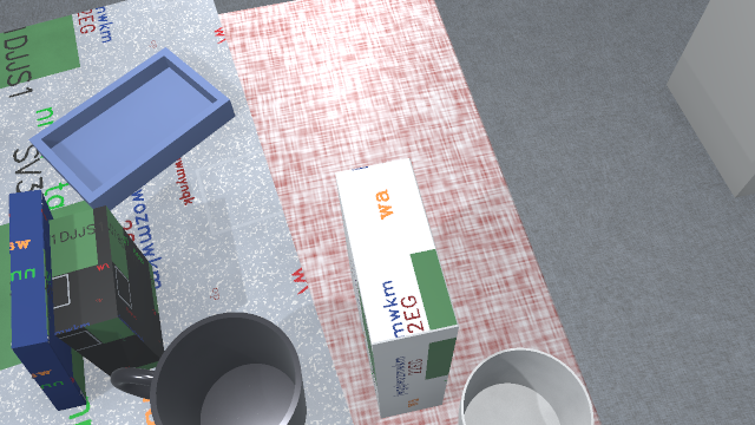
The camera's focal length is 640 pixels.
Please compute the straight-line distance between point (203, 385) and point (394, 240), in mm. 205
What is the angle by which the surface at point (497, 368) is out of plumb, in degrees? 3
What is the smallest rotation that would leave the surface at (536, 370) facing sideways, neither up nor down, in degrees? 3
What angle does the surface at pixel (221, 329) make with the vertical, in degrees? 5
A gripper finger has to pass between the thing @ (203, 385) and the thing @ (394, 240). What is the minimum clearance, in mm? 44
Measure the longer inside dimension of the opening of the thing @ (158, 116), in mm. 135
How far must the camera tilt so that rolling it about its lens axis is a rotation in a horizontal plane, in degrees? 31
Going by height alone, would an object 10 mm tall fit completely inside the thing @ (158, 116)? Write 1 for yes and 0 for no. 1
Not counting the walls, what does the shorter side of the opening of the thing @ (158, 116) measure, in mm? 82
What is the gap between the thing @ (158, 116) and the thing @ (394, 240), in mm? 203
